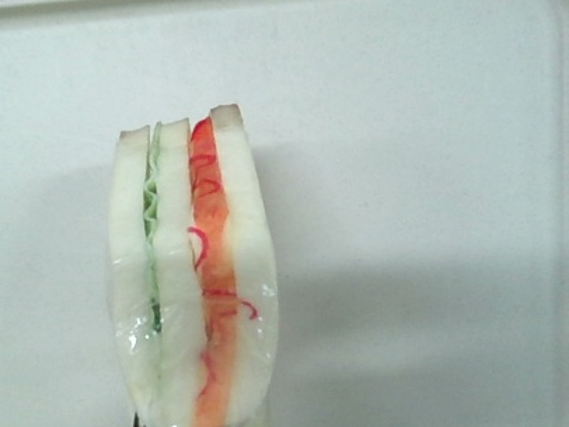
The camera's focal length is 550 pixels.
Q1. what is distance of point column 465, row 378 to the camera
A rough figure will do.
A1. The scene depth at point column 465, row 378 is 11 inches.

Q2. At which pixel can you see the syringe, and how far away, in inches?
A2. This photo doesn't show any syringe.

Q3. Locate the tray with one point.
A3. column 442, row 135

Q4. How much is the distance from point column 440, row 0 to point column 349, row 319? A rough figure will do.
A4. The Euclidean distance from point column 440, row 0 to point column 349, row 319 measures 6 inches.

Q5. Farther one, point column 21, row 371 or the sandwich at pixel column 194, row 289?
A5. Comparing how far point column 21, row 371 and the sandwich at pixel column 194, row 289 are from the camera, the farther is point column 21, row 371.

